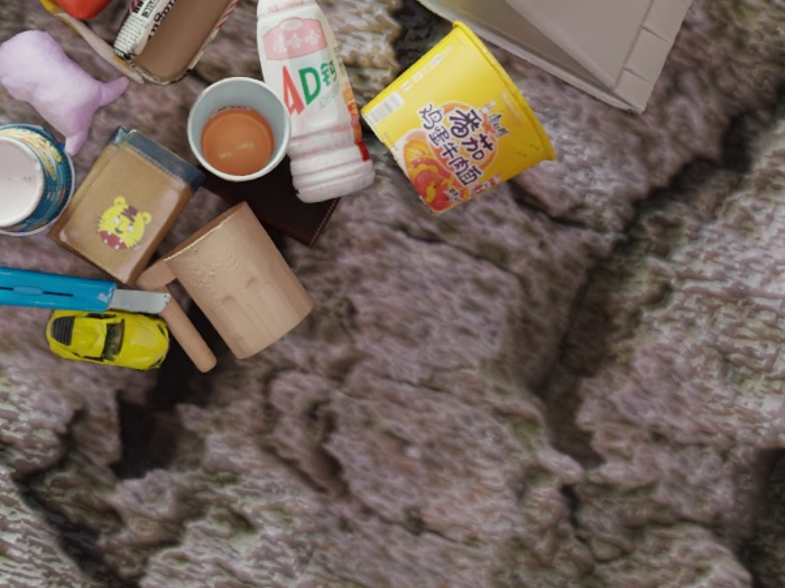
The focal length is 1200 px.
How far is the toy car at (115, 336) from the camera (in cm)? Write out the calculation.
Edge pixels: (46, 328), (170, 346)
Actual span ≈ 10.5 cm
Apparent span = √((170 - 46)² + (346 - 328)²) = 125 px
Depth = focal length · actual span / apparent span = 1200 · 10.5 / 125 = 100.8 cm
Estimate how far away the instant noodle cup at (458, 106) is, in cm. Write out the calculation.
Edge pixels: (455, 23), (553, 159)
Actual span ≈ 13.8 cm
Apparent span = √((553 - 455)² + (159 - 23)²) = 168 px
Depth = focal length · actual span / apparent span = 1200 · 13.8 / 168 = 98.6 cm
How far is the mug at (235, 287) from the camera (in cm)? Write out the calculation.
Edge pixels: (171, 333), (281, 254)
Actual span ≈ 11.3 cm
Apparent span = √((281 - 171)² + (333 - 254)²) = 135 px
Depth = focal length · actual span / apparent span = 1200 · 11.3 / 135 = 100.4 cm
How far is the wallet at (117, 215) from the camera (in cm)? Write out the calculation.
Edge pixels: (164, 147), (89, 262)
Actual span ≈ 11.4 cm
Apparent span = √((164 - 89)² + (262 - 147)²) = 137 px
Depth = focal length · actual span / apparent span = 1200 · 11.4 / 137 = 99.9 cm
